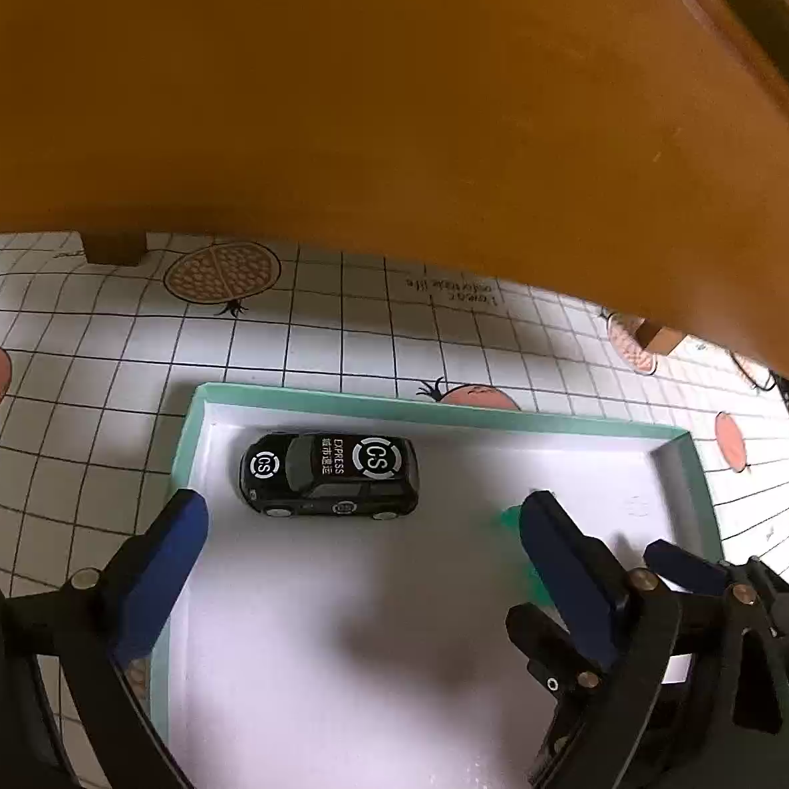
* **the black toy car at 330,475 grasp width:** 3.4 centimeters
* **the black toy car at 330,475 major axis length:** 7.4 centimeters
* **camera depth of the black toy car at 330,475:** 15.5 centimeters
